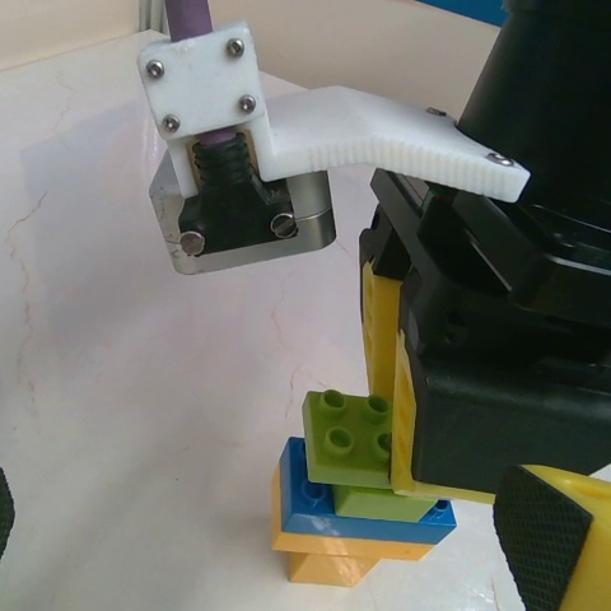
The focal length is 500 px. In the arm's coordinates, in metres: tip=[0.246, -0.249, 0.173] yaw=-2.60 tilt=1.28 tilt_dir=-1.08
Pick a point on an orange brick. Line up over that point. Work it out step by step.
Orange brick: pixel (346, 563)
Where the gripper would land: below the image
Gap right in the image: about 0.061 m
Gap up in the image: about 0.038 m
Image right, in the arm's axes = (cos(yaw), sin(yaw)) = (cos(-2.60), sin(-2.60)) = (-0.857, -0.516)
Image up, in the arm's axes = (-sin(yaw), cos(yaw)) = (0.516, -0.857)
Move = gap right * image right + gap up * image up = 0.061 * (-0.857, -0.516) + 0.038 * (0.516, -0.857) = (-0.033, -0.064) m
Goal = tip + move = (0.246, -0.249) + (-0.033, -0.064) = (0.213, -0.313) m
Distance to move = sqrt((-0.033)^2 + (-0.064)^2) = 0.072 m
Lined up to begin with (within 0.02 m)? 0.072 >= 0.02, so no
